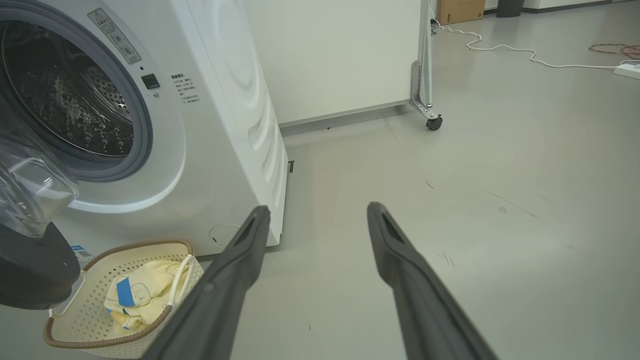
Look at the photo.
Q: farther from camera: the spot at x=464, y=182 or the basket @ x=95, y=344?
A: spot at x=464, y=182
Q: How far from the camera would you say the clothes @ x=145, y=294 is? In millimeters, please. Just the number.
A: 511
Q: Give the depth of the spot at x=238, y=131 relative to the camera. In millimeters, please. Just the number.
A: 489
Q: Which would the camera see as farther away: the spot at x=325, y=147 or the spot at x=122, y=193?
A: spot at x=325, y=147
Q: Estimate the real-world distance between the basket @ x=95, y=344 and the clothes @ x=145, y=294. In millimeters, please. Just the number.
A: 111
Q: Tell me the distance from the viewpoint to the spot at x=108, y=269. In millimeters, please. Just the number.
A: 591
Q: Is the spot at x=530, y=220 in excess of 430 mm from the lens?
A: Yes
